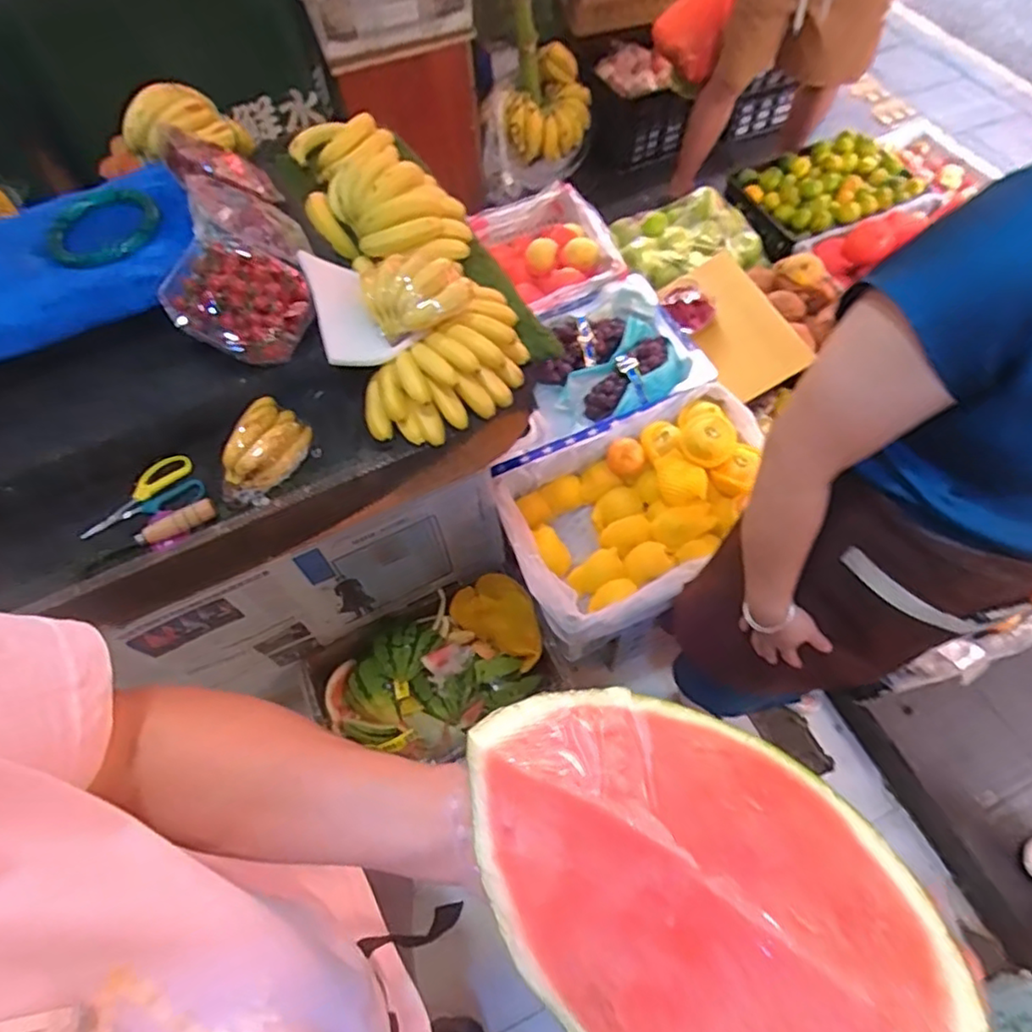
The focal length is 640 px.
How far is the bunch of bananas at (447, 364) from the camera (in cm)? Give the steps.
Edges: (376, 440), (514, 312)
True size across the view ≈ 23.2 cm
Apparent size = √((514 - 376)² + (440 - 312)²) = 188 px
Distance = focal length × true size / apparent size = 640 × 23.2 / 188 = 79.0 cm
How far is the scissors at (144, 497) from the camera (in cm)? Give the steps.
Edges: (80, 535), (203, 487)
True size across the view ≈ 16.5 cm
Apparent size = √((203 - 80)² + (535 - 487)²) = 132 px
Distance = focal length × true size / apparent size = 640 × 16.5 / 132 = 80.0 cm
